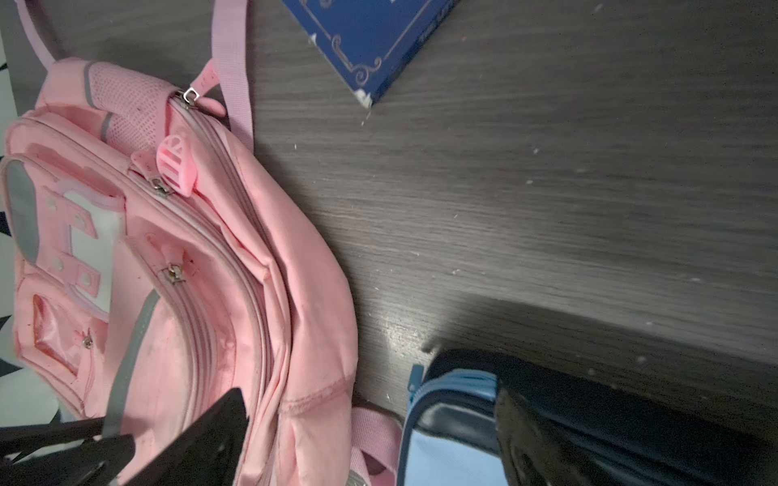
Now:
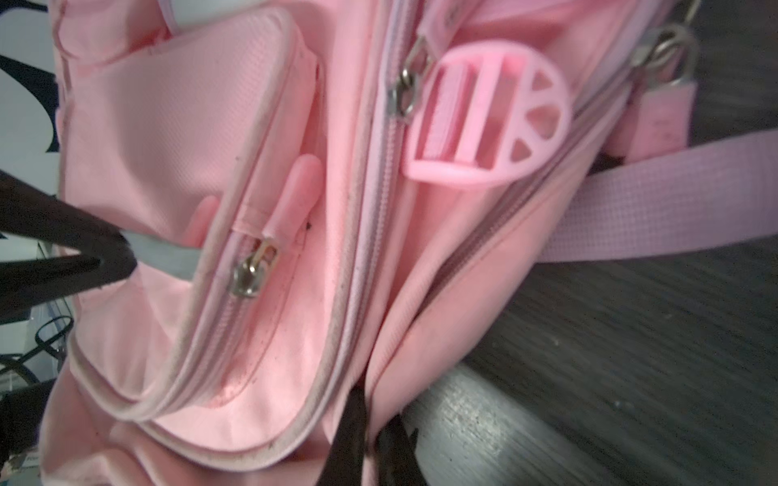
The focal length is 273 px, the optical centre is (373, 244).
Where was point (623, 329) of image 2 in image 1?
[443, 232]
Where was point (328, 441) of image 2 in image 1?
moved
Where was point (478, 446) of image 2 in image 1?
[406, 335]
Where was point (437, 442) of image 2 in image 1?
[386, 345]
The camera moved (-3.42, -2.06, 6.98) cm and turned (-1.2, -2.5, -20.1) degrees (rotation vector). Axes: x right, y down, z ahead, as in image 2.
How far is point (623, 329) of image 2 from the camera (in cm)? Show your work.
In image 1: (443, 232)
Lens distortion: small
Corrected for the turn = (443, 232) rotated by (1.2, 2.5, 20.1) degrees = (456, 253)
Parallax in x = 456 - 623 = -167 px
Pixels from centre = 456 - 373 = 83 px
Depth = (focal length * move right - pixels from centre * move ahead) / parallax = (273 * (-3.42) - 83 * 6.98) / (-167) = (-933.66 - 579.34) / (-167) = -1513 / (-167) = 9.1 cm
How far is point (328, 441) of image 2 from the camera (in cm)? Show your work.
In image 1: it moved, so can't triangulate
Estimated depth: about 7.1 cm
